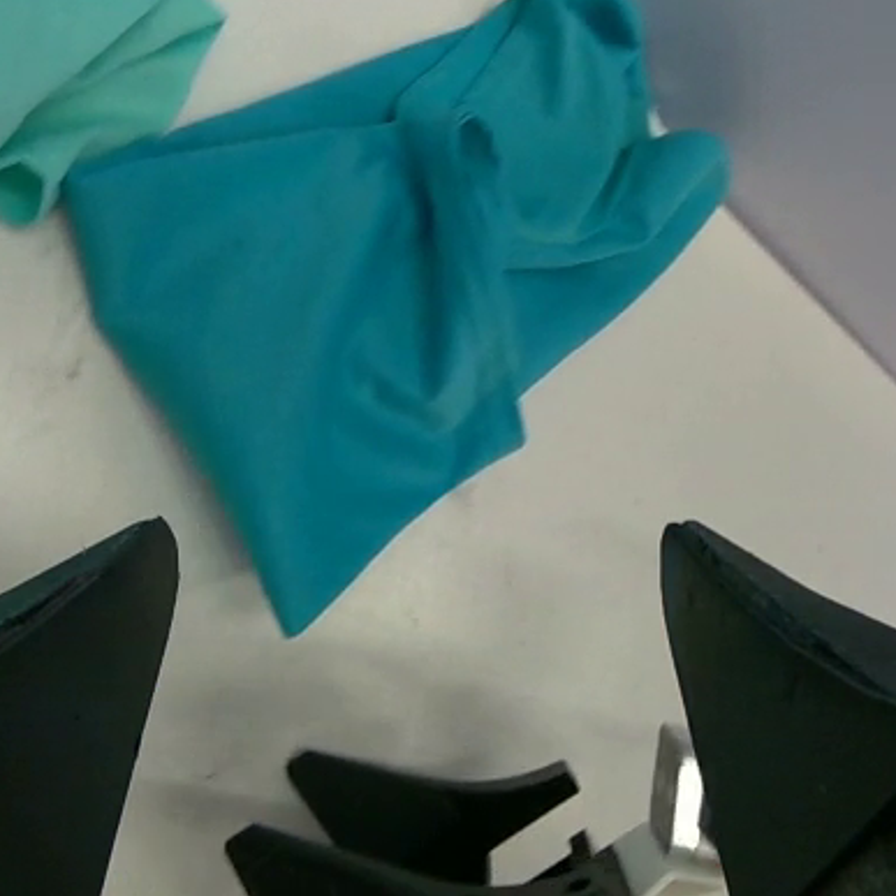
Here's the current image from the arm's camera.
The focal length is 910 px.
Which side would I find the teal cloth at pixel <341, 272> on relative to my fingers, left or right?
Going by the photo, left.
